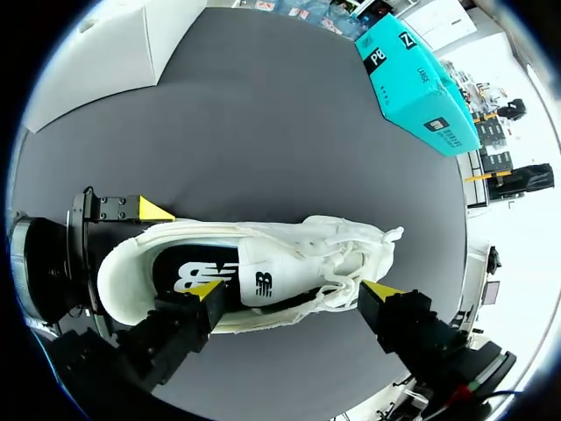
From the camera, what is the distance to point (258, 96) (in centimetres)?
20.8

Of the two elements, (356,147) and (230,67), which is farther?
(356,147)

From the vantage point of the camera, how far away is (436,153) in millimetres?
418

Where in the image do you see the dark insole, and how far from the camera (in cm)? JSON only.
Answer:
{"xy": [188, 273], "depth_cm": 12.9}

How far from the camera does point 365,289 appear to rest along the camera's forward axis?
0.316 ft

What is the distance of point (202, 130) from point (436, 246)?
54.9cm

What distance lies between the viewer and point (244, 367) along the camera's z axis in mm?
175

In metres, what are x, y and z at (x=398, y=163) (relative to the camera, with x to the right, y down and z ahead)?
(0.208, -0.104, 0.313)

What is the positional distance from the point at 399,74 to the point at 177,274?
1.518 ft

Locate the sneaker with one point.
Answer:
[289,254]

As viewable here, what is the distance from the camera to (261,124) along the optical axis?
208 millimetres

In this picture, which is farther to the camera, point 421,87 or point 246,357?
point 421,87

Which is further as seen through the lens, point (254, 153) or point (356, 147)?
point (356, 147)

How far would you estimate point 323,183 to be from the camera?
23.7cm

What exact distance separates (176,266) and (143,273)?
3.1 centimetres

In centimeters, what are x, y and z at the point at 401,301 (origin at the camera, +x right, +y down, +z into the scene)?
(5.1, 4.0, 6.9)

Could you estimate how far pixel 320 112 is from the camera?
9.65 inches

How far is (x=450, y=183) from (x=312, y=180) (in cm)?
56.1

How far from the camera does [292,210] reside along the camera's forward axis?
0.217 metres
